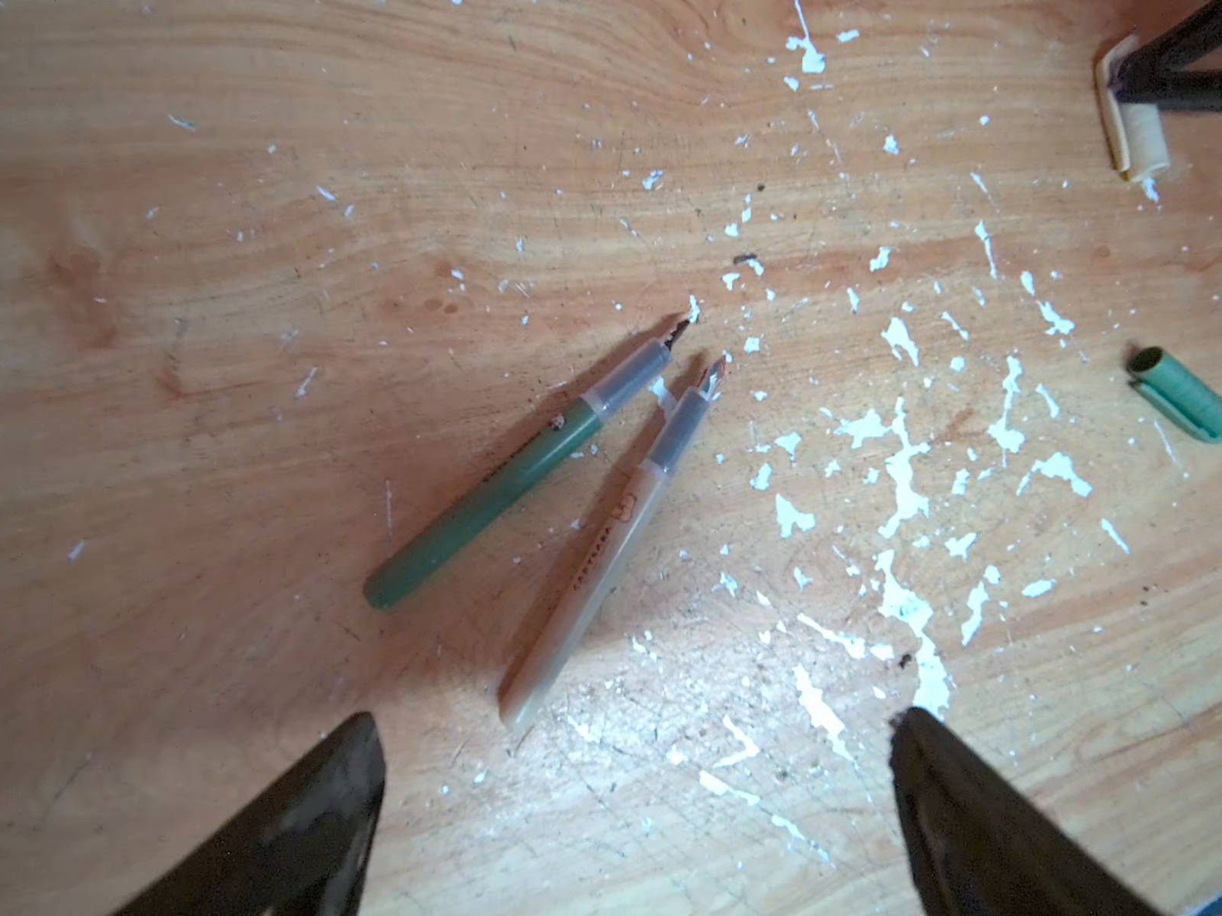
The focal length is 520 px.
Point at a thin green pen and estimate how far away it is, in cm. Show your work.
Pixel: (496, 494)
Endpoints: (368, 603), (675, 339)
Span in the image = √((675 - 368)² + (603 - 339)²) = 405 px
True span ≈ 11.7 cm
Distance = focal length × true span / span in the image = 520 × 11.7 / 405 = 15.0 cm
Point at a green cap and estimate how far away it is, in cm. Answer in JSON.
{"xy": [1187, 395], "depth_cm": 22.1}
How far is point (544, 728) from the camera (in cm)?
15.8
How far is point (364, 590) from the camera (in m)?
0.14
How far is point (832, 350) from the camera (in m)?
0.19
